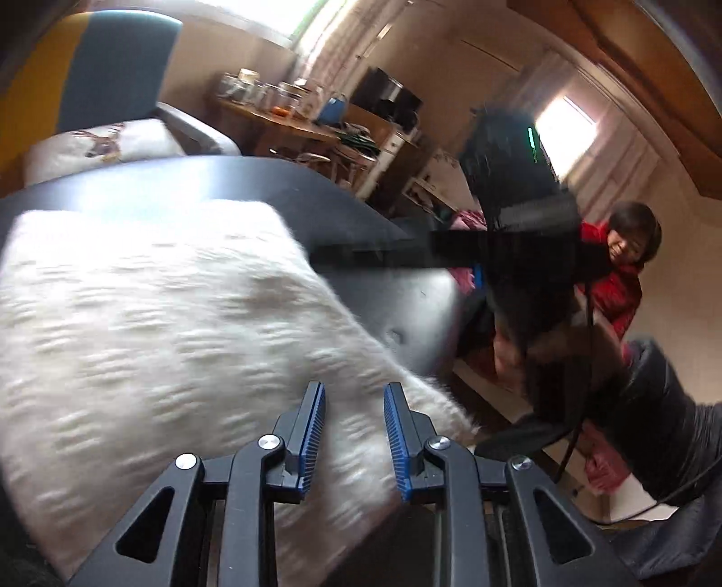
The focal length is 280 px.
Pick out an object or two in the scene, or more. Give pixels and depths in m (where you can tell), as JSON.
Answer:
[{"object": "cream knitted sweater", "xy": [149, 334]}, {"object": "red jacket", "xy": [618, 280]}, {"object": "cluttered wooden sideboard", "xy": [280, 122], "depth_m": 0.867}, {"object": "black padded table", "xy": [253, 185], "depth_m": 0.367}]

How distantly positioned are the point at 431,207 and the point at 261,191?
2417mm

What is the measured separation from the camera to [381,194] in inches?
97.70

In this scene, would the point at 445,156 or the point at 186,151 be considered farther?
the point at 445,156

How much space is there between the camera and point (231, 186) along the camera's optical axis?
33.4 centimetres

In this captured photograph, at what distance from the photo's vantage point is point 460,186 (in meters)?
2.376

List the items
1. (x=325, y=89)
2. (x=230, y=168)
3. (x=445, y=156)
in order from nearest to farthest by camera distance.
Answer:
1. (x=230, y=168)
2. (x=325, y=89)
3. (x=445, y=156)

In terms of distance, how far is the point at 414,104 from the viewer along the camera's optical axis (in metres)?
1.925

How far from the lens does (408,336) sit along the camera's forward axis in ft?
0.956

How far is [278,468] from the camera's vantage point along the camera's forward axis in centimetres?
6.8

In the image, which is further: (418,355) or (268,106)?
(268,106)

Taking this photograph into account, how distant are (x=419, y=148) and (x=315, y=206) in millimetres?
2461

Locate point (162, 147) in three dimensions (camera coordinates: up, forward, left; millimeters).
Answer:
(432, 492, 505)

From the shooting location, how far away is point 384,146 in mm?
1747

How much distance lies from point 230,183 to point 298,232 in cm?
14.0

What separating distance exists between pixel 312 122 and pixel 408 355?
1.448 m

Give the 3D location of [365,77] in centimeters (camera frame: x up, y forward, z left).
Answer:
(184.3, 158.5, -7.2)

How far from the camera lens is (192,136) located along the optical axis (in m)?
0.537
